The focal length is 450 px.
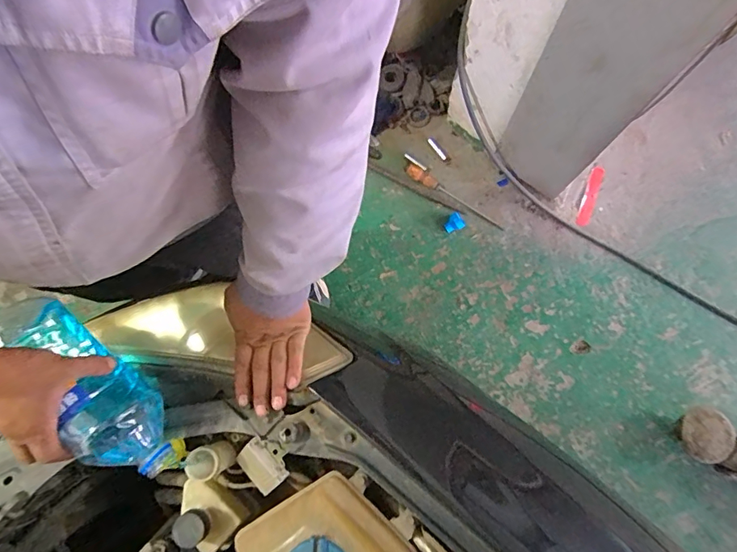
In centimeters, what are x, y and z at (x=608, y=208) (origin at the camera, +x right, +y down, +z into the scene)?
(71.2, -20.0, 131.1)

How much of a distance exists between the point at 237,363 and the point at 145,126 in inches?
14.18

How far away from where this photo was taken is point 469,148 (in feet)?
4.465

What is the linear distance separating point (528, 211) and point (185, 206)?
1110 millimetres

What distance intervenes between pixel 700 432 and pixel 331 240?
1.143 m

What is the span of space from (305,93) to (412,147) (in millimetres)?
1115

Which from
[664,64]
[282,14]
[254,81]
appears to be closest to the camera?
[282,14]

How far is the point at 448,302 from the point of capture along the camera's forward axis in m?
1.309

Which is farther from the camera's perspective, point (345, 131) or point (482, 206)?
point (482, 206)

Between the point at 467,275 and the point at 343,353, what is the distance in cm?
79.1

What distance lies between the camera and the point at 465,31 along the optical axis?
989mm

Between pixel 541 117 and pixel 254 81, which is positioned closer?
pixel 254 81

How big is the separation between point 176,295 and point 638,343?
3.905ft

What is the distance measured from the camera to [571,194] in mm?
1322

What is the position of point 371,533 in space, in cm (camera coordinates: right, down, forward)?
(0.4, 29.4, 51.8)

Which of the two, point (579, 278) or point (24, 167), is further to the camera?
point (579, 278)

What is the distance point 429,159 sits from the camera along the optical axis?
4.495 feet

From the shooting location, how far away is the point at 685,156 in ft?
4.486

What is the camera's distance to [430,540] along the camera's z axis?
1.659 feet

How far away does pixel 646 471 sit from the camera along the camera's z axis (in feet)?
3.948

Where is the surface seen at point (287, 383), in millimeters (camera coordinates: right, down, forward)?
(-96, 129, 548)

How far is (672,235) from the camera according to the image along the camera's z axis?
1.272 m

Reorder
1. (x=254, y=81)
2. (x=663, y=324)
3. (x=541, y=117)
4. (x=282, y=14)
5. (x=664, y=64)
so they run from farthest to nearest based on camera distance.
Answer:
1. (x=663, y=324)
2. (x=541, y=117)
3. (x=664, y=64)
4. (x=254, y=81)
5. (x=282, y=14)
